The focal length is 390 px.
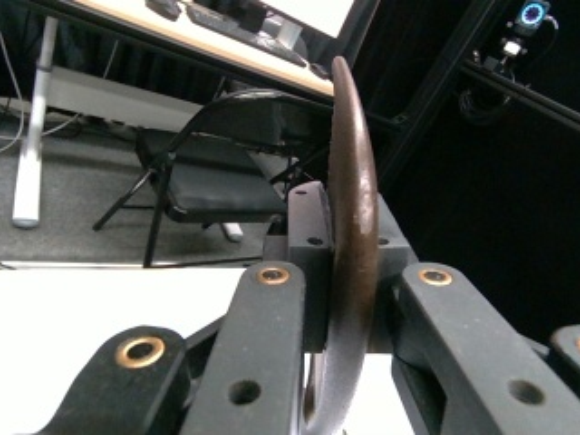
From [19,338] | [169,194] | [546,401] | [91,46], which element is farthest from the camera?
[91,46]

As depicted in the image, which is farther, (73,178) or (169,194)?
(73,178)

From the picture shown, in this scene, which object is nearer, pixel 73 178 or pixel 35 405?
pixel 35 405

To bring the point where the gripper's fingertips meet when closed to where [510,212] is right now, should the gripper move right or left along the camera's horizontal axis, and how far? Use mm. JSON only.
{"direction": "right", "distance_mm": 640}

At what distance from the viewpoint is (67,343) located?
1.120ft

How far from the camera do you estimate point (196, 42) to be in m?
1.00

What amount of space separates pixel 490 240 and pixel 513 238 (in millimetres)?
71

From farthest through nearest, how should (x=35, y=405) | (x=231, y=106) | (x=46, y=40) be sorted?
1. (x=46, y=40)
2. (x=231, y=106)
3. (x=35, y=405)

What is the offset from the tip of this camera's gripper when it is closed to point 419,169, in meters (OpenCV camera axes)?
(0.452, -0.175, 1.284)

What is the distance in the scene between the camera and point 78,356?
1.104ft

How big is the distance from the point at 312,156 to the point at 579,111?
72.4 centimetres

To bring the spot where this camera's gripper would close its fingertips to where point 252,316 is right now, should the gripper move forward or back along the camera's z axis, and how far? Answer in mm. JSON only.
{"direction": "back", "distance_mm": 45}

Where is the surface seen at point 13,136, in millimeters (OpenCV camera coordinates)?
(-1098, -321, 1600)

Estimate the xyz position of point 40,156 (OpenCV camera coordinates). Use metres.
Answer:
(-0.992, -0.242, 1.600)

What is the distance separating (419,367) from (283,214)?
45.55 inches

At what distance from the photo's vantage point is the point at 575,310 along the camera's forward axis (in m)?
0.99

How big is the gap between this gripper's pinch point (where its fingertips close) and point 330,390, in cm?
4.4

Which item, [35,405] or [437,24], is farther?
[437,24]

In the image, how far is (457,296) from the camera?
0.227ft

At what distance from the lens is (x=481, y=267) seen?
1.20 meters

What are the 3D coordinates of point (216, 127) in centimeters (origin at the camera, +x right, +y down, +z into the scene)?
(-16.7, -20.6, 91.0)

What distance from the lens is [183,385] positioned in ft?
0.20

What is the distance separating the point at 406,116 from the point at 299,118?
48.7cm

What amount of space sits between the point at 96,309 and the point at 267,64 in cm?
98.2

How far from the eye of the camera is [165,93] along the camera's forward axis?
1734mm

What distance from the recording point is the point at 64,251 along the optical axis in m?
1.27

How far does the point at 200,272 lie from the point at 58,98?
1.25m
